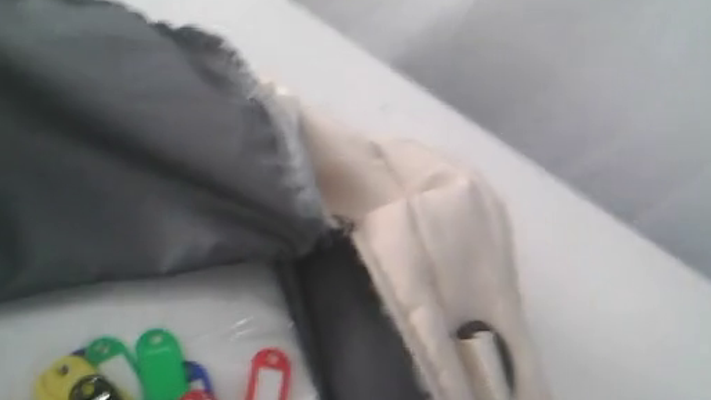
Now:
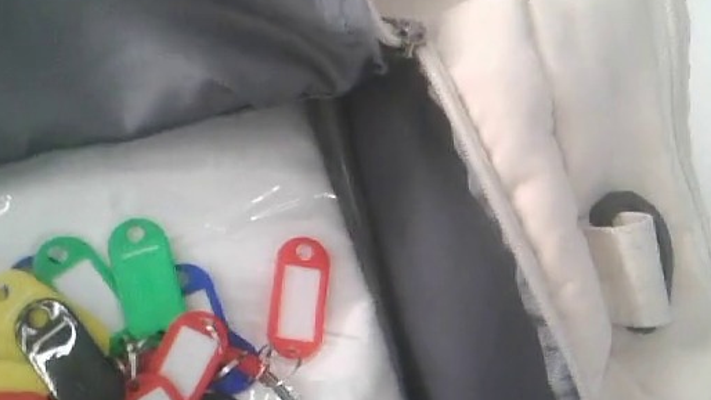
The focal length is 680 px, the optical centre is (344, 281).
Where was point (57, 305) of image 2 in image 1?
[101, 379]
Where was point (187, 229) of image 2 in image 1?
[192, 338]
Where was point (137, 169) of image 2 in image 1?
[161, 297]
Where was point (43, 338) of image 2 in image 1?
out of view
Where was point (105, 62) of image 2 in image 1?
[153, 227]
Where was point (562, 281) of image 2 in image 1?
[440, 368]
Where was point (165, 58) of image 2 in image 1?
[193, 227]
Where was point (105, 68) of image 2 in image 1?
[153, 231]
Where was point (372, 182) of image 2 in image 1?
[320, 313]
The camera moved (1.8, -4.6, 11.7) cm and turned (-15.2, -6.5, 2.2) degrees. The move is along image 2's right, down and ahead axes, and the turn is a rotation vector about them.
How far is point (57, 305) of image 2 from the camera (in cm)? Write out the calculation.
Match in image 1: (101, 379)
Lens distortion: small
Corrected for the turn = (101, 379) rotated by (15.2, 6.5, -2.2) degrees = (186, 205)
Shift in x = 186 - 57 = 129 px
Pixels from centre = 186 - 344 = -158 px
Depth = (focal length × move right - pixels from centre × move ahead) / shift = (680 × 1.8 - (-158) × 11.7) / 129 = (1224 - (-1848.6)) / 129 = 3072.6 / 129 = 23.8 cm
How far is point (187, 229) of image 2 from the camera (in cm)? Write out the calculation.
Match in image 1: (192, 338)
Lens distortion: small
Corrected for the turn = (192, 338) rotated by (15.2, 6.5, -2.2) degrees = (269, 161)
Shift in x = 269 - 187 = 82 px
Pixels from centre = 269 - 344 = -75 px
Depth = (focal length × move right - pixels from centre × move ahead) / shift = (680 × 1.8 - (-75) × 11.7) / 82 = (1224 - (-877.5)) / 82 = 2101.5 / 82 = 25.6 cm
